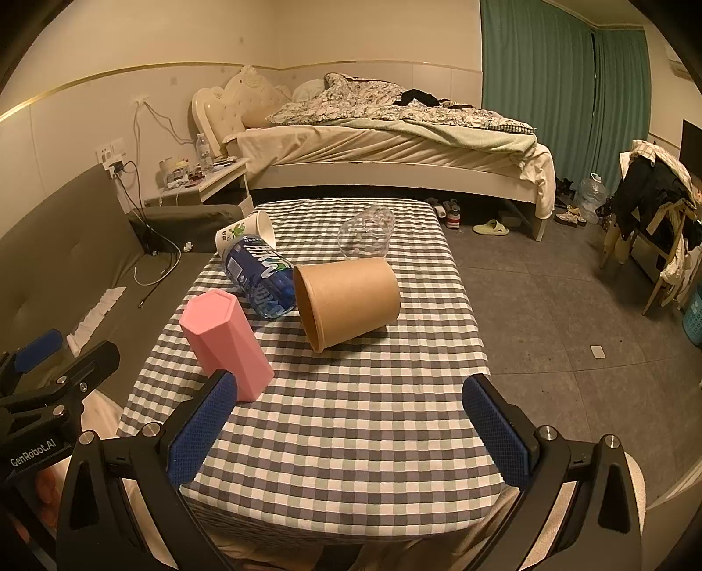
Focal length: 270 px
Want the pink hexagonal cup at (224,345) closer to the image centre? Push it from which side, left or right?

Left

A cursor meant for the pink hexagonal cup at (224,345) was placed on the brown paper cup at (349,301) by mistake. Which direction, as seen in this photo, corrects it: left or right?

Left

